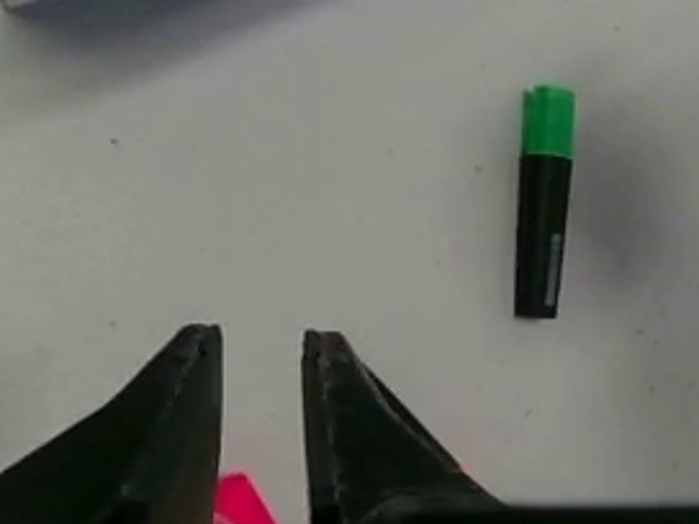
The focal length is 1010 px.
Question: How far away does point x=271, y=270 sit from the point where this was shot?
a) 72 cm
b) 8 cm
c) 35 cm
d) 16 cm
Answer: c) 35 cm

Question: How far away from the viewer does point x=230, y=327 sit?
a) 33 cm
b) 64 cm
Answer: a) 33 cm

Question: Tell me how much more distant point x=494, y=425 is than point x=57, y=91.
a) 17 cm
b) 37 cm
Answer: a) 17 cm

Question: How far into the scene is point x=230, y=522, counting from the camera?
a) 3 cm
b) 14 cm
c) 30 cm
d) 7 cm
Answer: c) 30 cm

Question: Estimate how far point x=230, y=522 lies from point x=633, y=270 in the physical scene.
a) 18 cm
b) 11 cm
c) 32 cm
Answer: c) 32 cm

Question: Find the depth of point x=630, y=86.
a) 32 cm
b) 55 cm
Answer: b) 55 cm

Question: what is distance of point x=633, y=270 to the camera
a) 30 cm
b) 9 cm
c) 17 cm
d) 55 cm
Answer: d) 55 cm

